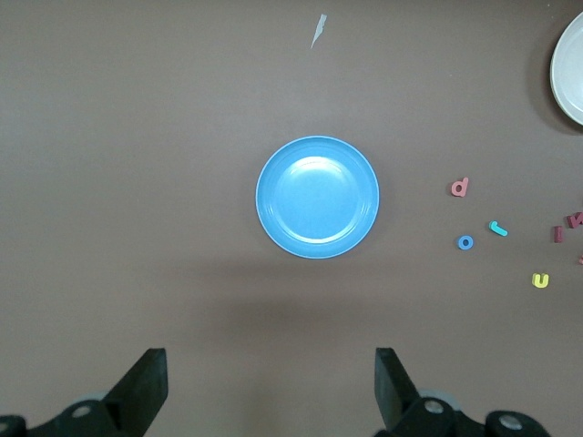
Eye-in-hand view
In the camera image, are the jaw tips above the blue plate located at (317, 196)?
No.
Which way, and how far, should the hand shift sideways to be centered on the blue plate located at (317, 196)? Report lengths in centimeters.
Looks like 4.8 cm right.
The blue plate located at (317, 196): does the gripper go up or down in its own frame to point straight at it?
Move the gripper up.
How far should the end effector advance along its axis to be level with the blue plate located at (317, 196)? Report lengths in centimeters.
Around 42.7 cm to go.
